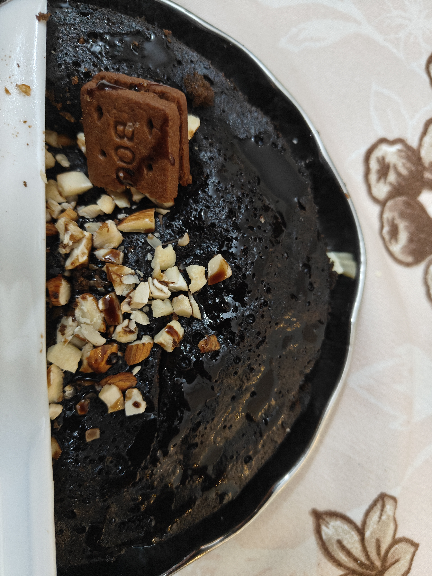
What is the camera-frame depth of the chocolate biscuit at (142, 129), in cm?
14.0
